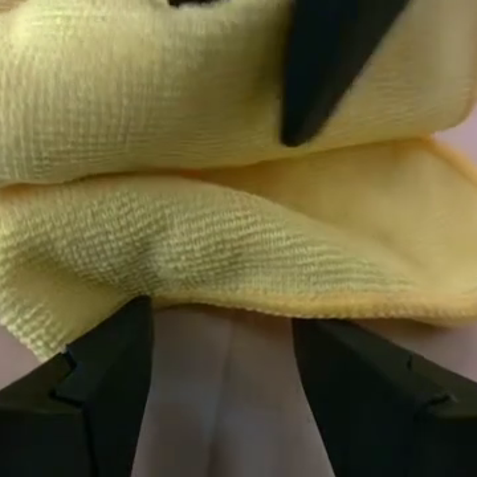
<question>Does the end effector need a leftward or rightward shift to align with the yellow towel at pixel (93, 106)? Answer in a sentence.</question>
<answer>For the yellow towel, it's left.</answer>
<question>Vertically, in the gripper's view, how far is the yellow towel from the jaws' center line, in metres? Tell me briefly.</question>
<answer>Around 0.052 m up, I think.</answer>
